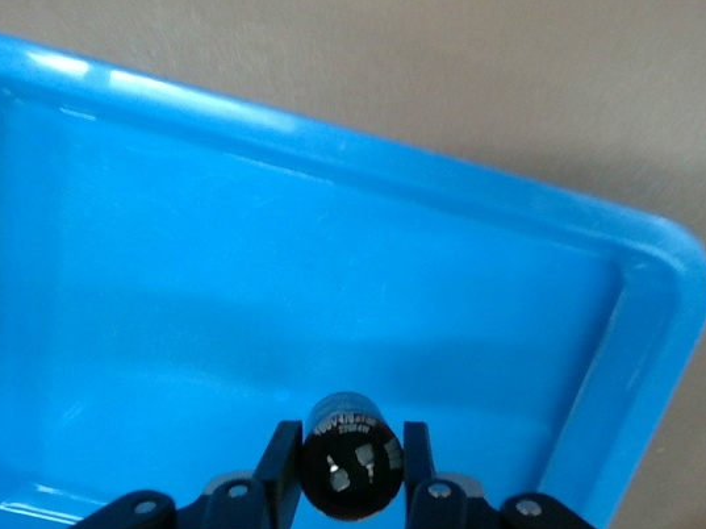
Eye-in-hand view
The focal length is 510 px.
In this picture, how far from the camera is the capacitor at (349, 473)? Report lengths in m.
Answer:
0.143 m or so.
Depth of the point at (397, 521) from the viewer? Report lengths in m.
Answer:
The depth is 0.272 m.
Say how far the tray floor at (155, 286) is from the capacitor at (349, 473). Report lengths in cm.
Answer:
14.3 cm or so.
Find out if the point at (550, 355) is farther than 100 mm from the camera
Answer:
Yes
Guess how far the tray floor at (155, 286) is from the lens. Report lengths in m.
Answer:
The camera is 0.243 m from the tray floor at (155, 286).
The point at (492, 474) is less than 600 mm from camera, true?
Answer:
Yes
